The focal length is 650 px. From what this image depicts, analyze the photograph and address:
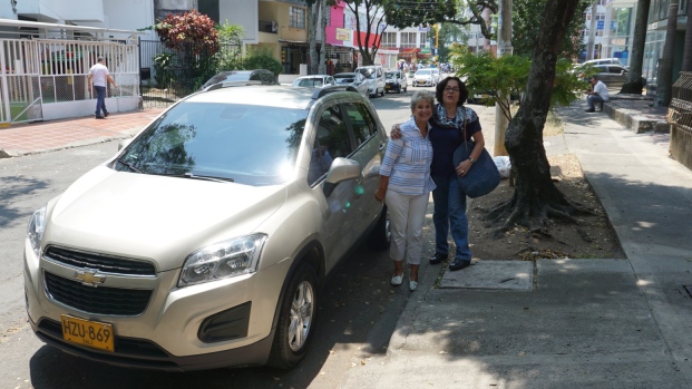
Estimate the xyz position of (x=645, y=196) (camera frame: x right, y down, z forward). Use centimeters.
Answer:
(388, 3, 860)

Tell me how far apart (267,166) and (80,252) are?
1.46m

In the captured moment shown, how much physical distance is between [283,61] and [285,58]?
3.21ft

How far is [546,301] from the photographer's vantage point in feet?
17.1

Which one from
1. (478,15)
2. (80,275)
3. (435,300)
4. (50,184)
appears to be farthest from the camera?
(478,15)

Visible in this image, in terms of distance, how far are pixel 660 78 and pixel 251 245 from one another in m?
21.8

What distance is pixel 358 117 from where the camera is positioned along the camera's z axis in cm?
633

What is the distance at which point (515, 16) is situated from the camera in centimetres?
3554

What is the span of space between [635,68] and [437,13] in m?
20.5

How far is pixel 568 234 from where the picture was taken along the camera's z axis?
23.2 ft

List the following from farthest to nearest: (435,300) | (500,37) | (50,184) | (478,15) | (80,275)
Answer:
(478,15)
(500,37)
(50,184)
(435,300)
(80,275)

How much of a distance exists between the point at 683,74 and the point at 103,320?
12.2 m

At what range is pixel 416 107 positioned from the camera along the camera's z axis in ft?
18.2

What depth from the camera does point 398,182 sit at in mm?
5517

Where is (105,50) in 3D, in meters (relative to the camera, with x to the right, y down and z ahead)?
(-7.65, -4.57, 20.41)

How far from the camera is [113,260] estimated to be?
3.63 meters

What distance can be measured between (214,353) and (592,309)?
289 centimetres

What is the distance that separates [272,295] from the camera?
12.7ft

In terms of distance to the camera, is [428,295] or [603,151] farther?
[603,151]

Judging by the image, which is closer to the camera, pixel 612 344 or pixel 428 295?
pixel 612 344

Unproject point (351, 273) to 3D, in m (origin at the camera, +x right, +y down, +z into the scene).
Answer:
(0.05, 0.77, 6.36)

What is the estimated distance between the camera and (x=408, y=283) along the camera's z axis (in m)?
6.02

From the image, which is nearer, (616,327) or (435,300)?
(616,327)
